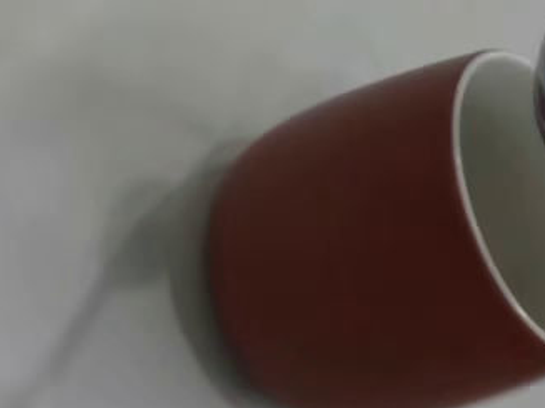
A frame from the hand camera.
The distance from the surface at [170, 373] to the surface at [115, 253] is 0.034 m.
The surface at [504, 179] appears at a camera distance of 0.287 m.
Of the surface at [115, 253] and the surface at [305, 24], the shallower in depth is the surface at [115, 253].
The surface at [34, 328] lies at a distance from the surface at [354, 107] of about 0.095 m.
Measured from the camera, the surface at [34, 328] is 0.238 m away.
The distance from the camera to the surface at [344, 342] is 0.252 m.
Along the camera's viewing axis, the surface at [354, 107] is 0.259 m out.
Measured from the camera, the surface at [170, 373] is 0.262 m away.
